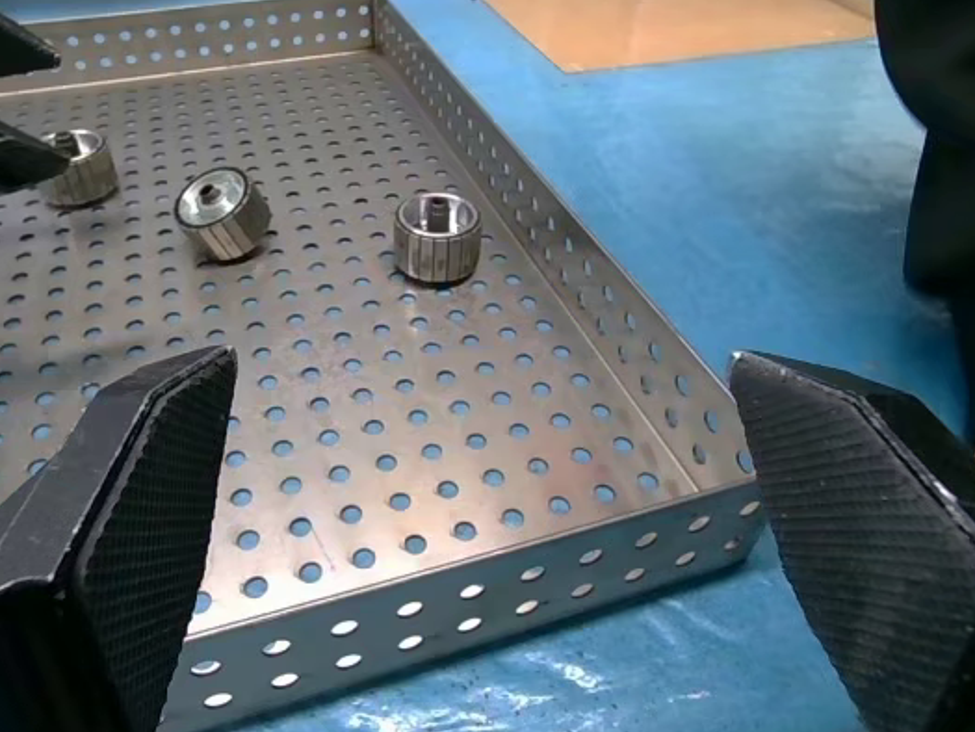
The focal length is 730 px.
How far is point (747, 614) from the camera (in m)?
0.18
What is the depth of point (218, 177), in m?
0.29
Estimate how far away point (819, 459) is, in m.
0.08
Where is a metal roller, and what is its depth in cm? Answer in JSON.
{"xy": [435, 227], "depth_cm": 28.1}
